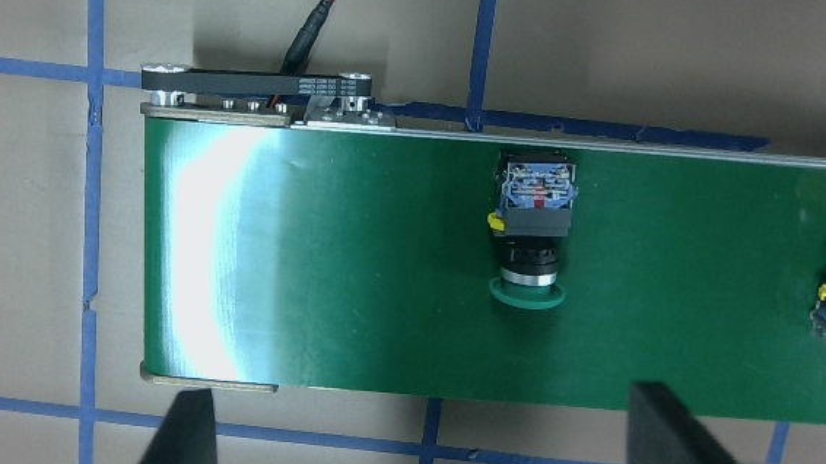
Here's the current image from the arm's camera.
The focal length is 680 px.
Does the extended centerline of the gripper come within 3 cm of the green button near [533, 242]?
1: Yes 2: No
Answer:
2
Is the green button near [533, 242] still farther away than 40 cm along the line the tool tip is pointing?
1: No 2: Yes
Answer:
1
